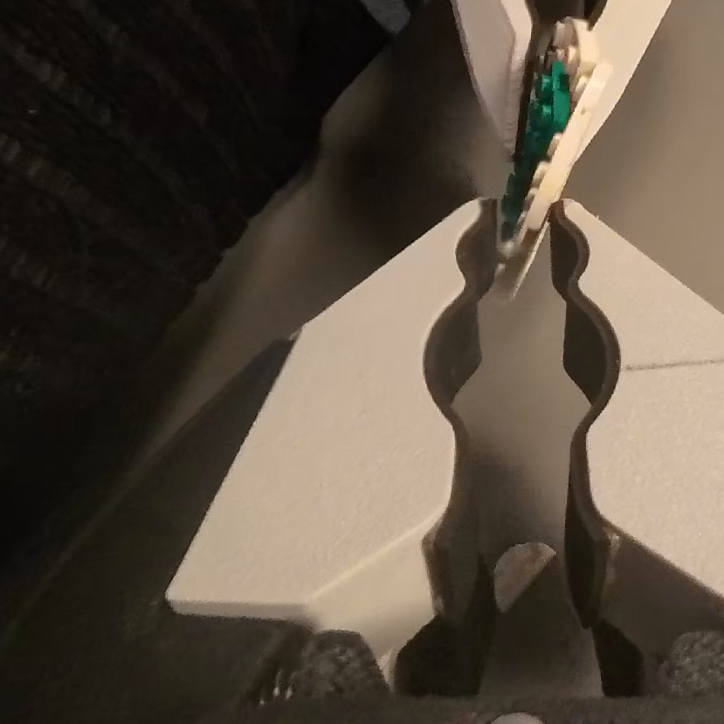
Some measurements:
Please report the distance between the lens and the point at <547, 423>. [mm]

165 mm

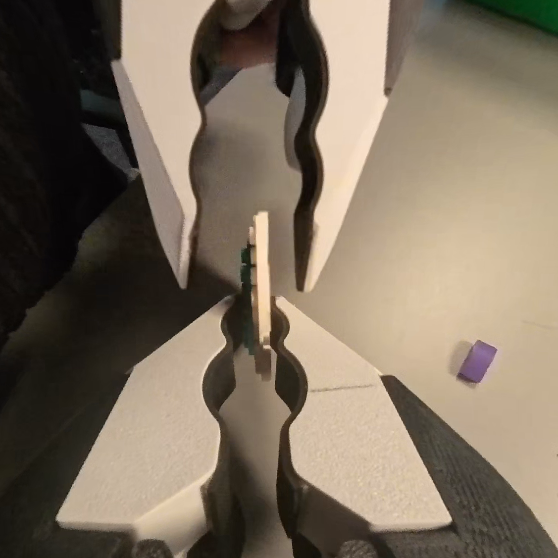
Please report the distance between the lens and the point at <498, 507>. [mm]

63 mm

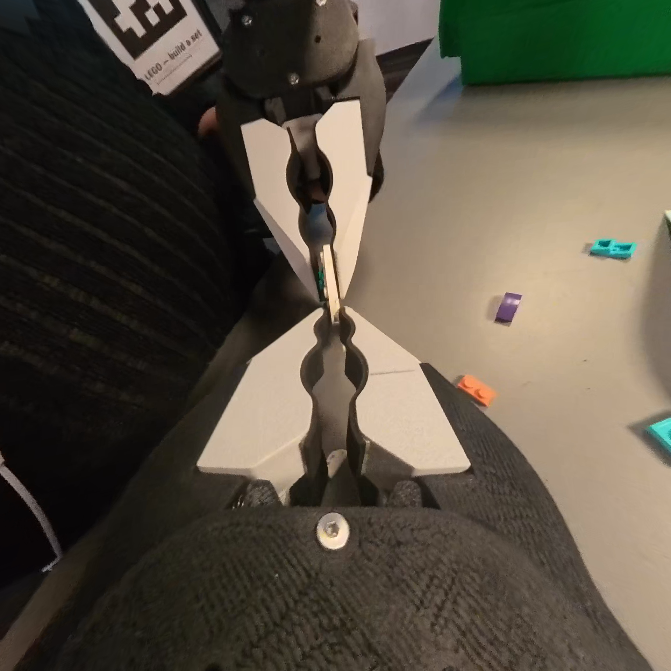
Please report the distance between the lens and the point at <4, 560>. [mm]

118 mm

